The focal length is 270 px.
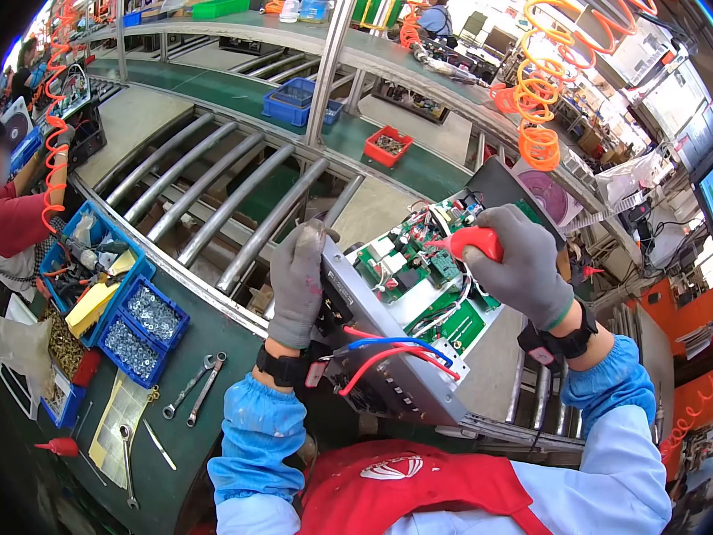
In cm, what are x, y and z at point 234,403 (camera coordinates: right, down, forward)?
(-13.7, 15.0, 25.4)

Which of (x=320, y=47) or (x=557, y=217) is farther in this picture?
(x=557, y=217)

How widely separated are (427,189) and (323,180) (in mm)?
644

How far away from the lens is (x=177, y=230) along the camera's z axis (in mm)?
991

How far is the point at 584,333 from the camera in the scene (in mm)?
217

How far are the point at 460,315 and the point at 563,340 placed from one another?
21.0 cm

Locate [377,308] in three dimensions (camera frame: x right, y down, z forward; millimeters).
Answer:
(20, 40, 262)

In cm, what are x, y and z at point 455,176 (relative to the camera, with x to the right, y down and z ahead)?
(42.2, -39.0, 107.9)

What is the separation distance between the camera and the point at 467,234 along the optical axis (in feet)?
0.95

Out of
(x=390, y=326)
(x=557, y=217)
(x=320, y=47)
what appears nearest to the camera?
(x=390, y=326)

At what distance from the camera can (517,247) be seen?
0.742 feet

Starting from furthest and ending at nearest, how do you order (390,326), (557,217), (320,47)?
(557,217) > (320,47) > (390,326)

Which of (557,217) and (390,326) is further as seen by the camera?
(557,217)

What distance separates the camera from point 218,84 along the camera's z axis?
102.3 centimetres

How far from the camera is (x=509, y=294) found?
0.797ft

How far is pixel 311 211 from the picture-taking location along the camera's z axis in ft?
4.45

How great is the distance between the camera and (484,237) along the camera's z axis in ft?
0.86

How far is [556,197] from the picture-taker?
84.0cm

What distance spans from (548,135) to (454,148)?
0.79m

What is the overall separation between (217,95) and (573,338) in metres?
1.49

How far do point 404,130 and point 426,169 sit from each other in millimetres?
342

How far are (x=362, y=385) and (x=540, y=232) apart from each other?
31.8 centimetres
